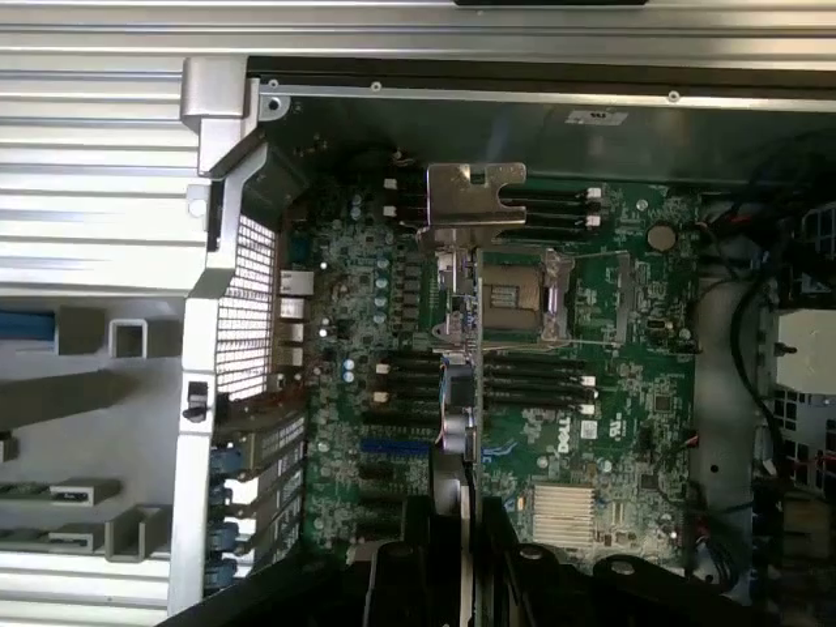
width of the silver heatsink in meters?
0.043 meters

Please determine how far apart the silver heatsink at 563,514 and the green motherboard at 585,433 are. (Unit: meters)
0.061 meters

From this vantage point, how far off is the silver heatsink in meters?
0.373 meters

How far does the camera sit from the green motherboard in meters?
0.381 meters

